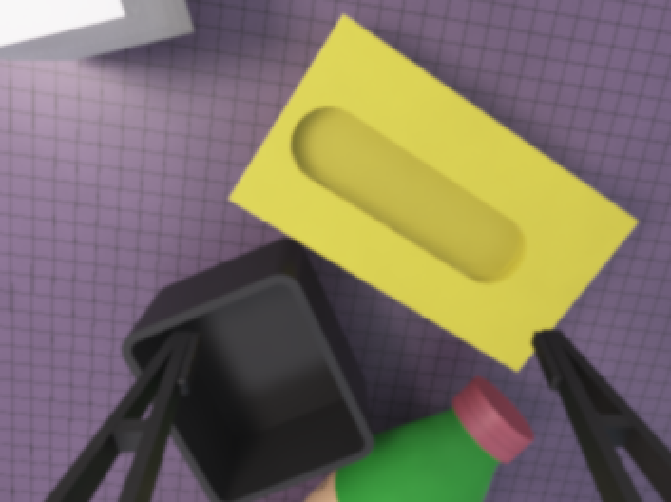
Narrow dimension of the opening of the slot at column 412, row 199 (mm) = 24
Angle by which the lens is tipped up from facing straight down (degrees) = 20
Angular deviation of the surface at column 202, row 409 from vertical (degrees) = 0
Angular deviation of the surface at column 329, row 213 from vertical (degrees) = 90
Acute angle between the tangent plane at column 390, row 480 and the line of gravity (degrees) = 29
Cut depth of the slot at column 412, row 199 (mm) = 7
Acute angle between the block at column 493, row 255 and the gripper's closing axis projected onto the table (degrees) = 33
